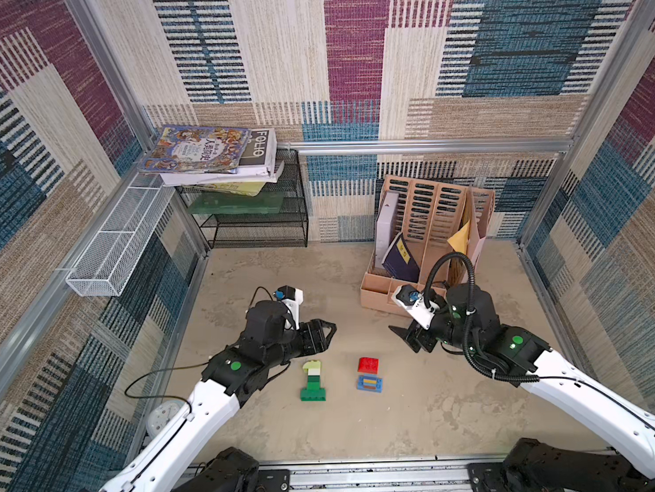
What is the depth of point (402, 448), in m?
0.804
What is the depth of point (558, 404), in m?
0.487
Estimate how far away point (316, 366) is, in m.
0.904
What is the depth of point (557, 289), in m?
1.090
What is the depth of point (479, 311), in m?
0.522
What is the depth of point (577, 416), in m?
0.473
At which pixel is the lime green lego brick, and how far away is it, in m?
(308, 365), 0.909 m
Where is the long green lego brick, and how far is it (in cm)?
(307, 395), 86.6 cm
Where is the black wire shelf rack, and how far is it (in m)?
(230, 218), 1.169 m
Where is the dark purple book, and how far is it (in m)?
(399, 261), 1.043 m
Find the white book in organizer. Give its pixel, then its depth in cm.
(387, 219), 99.7 cm
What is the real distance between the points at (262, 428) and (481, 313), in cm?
61.6
